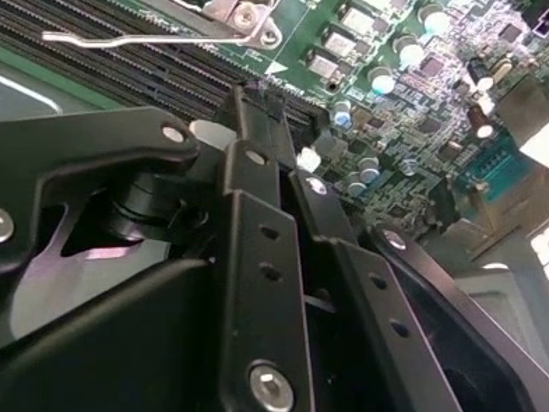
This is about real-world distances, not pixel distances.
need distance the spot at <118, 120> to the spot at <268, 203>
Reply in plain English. Close to 0.034 m.
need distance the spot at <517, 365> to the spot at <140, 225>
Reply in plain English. Close to 0.072 m.
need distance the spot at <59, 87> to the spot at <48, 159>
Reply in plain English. Close to 0.145 m.
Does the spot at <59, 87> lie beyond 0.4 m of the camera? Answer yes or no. no
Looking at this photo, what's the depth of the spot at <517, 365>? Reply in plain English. Roughly 0.102 m from the viewpoint.
